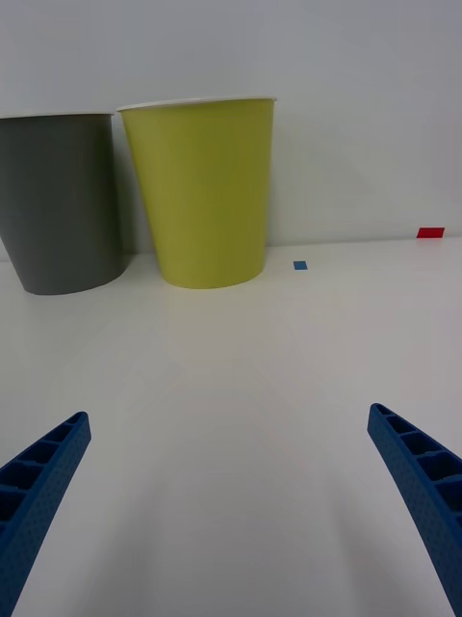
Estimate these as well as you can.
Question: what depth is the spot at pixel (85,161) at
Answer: Its depth is about 48.2 centimetres.

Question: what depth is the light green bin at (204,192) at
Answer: Its depth is about 45.9 centimetres.

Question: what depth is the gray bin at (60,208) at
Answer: Its depth is about 48.8 centimetres.

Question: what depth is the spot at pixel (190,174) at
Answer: Its depth is about 44.8 centimetres.

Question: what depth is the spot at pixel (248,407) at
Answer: Its depth is about 30.5 centimetres.

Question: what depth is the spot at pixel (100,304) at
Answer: Its depth is about 50.4 centimetres.

